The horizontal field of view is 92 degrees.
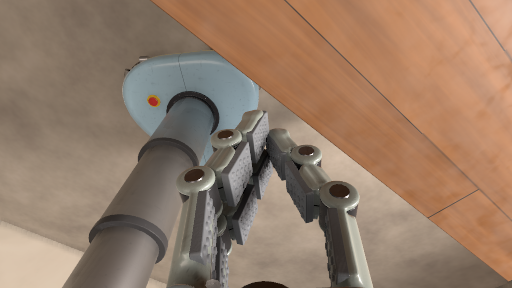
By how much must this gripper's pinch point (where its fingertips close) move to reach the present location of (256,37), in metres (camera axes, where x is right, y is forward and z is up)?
(-0.007, 0.136, 0.123)

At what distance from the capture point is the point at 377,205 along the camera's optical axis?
1546mm

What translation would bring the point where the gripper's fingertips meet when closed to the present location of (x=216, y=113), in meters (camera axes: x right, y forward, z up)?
(-0.154, 0.779, 0.116)

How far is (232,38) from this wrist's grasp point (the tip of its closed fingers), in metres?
0.187

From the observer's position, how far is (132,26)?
1014 millimetres

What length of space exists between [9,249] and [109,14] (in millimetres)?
1684

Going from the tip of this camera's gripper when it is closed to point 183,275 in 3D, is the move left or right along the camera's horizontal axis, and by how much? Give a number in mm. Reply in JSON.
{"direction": "left", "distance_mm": 27}

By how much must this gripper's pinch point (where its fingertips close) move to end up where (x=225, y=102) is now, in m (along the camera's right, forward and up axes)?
(-0.118, 0.763, 0.154)

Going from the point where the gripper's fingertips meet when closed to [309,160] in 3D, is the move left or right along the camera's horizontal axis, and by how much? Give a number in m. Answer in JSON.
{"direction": "right", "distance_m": 0.018}

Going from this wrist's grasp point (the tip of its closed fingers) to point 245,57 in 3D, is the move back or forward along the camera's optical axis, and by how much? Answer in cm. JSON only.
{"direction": "forward", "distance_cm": 14.8}

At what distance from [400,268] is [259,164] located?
228.9 centimetres

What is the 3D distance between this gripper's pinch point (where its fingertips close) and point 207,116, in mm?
738

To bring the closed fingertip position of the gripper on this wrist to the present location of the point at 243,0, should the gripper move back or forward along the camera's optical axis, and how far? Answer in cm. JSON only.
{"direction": "forward", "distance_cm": 11.7}

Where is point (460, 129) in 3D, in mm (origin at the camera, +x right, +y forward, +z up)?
(280, 342, 20)

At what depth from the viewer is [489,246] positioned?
18.85 inches

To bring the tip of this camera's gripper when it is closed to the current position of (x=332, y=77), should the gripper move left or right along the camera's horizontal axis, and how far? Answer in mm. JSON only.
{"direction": "right", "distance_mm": 86}

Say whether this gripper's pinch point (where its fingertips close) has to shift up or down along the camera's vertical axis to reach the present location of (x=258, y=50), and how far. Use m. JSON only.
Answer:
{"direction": "up", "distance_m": 0.111}

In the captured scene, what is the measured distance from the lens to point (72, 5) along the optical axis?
38.43 inches

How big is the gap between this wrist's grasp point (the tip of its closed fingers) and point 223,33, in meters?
0.190

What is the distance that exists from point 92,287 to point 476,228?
64.2 centimetres
